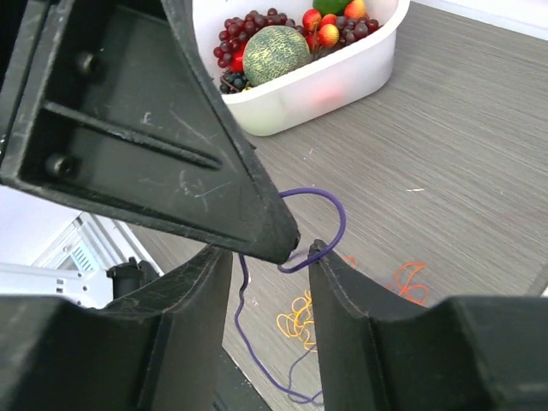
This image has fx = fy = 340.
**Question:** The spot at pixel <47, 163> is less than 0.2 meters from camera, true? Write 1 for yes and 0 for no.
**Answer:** 1

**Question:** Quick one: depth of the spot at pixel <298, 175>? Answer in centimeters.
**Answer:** 58.3 centimeters

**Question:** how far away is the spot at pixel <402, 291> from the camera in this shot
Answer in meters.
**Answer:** 0.459 meters

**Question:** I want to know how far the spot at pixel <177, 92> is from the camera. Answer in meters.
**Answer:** 0.100 meters

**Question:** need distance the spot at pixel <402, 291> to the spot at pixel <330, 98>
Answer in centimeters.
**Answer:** 32.4 centimeters

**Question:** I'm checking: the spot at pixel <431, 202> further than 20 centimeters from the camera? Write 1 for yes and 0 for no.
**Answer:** 1

